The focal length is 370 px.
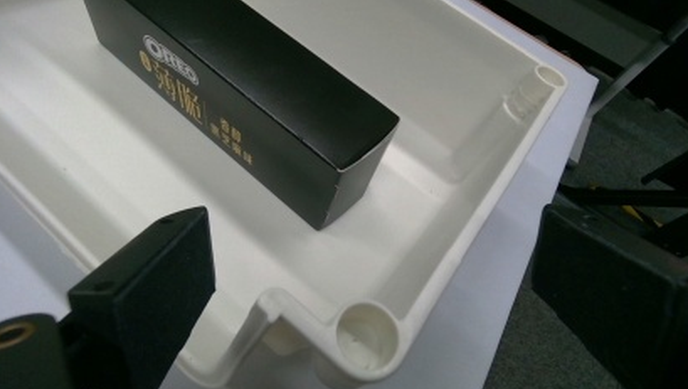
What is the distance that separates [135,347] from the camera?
0.202ft

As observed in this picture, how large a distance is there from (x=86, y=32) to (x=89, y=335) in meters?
0.244

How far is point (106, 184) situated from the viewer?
0.177 m

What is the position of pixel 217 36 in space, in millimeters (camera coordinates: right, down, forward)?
(-60, -76, 174)

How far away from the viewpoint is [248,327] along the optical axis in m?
0.091

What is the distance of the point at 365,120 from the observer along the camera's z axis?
16.7 centimetres

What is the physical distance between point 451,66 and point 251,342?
0.642 feet

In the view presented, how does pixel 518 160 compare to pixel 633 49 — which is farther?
pixel 633 49

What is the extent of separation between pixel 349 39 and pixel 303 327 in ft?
0.712

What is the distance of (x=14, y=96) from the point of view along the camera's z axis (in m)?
0.190

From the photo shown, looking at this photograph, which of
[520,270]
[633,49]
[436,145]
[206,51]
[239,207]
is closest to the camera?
[206,51]

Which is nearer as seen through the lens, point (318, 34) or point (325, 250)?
point (325, 250)

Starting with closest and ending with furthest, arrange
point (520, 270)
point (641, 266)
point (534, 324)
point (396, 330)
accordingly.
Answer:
1. point (641, 266)
2. point (396, 330)
3. point (520, 270)
4. point (534, 324)

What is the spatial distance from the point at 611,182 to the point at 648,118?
2.467ft

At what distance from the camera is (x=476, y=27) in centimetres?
20.4

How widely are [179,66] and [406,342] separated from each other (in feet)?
0.540

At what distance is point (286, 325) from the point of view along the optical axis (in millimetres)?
86

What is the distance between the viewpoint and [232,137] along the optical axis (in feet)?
0.614

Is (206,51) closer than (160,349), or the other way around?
(160,349)

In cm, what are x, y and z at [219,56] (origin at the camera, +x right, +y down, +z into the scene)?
(-5.7, -6.3, 16.7)

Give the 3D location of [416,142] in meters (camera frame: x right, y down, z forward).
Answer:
(0.050, -0.036, 0.253)

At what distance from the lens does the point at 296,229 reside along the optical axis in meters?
0.192

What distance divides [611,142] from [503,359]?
131.1 cm
